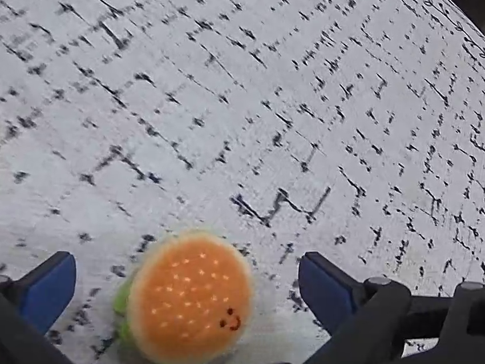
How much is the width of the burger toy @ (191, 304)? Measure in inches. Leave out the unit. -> 1.9
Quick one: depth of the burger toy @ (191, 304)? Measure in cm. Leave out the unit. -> 15.4
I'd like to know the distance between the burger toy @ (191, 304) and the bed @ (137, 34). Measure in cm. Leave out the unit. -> 15.3
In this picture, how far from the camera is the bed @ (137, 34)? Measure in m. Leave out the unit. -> 0.236
